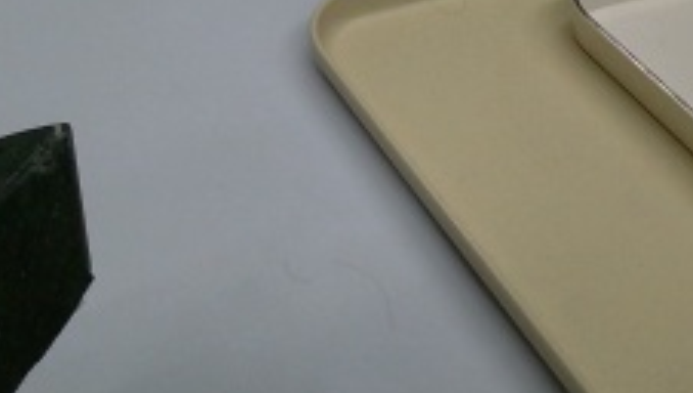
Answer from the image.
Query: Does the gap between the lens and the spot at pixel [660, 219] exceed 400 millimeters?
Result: no
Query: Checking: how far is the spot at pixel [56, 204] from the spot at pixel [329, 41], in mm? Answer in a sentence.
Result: Measured point to point, the spot at pixel [56, 204] and the spot at pixel [329, 41] are 195 millimeters apart.
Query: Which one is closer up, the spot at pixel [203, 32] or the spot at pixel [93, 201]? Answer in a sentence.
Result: Weighing the spot at pixel [203, 32] against the spot at pixel [93, 201] for camera distance, the nearer is the spot at pixel [93, 201].
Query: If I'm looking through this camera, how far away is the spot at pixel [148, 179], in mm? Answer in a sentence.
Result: The estimated depth of the spot at pixel [148, 179] from the camera is 219 millimeters.
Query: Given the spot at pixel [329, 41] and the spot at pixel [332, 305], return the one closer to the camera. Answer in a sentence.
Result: Looking at the spot at pixel [329, 41] and the spot at pixel [332, 305], what sits nearer the lens is the spot at pixel [332, 305].
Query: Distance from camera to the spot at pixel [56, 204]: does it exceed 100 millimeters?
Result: no
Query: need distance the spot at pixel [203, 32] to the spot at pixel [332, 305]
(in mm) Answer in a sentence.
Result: The straight-line distance between the spot at pixel [203, 32] and the spot at pixel [332, 305] is 132 millimeters.
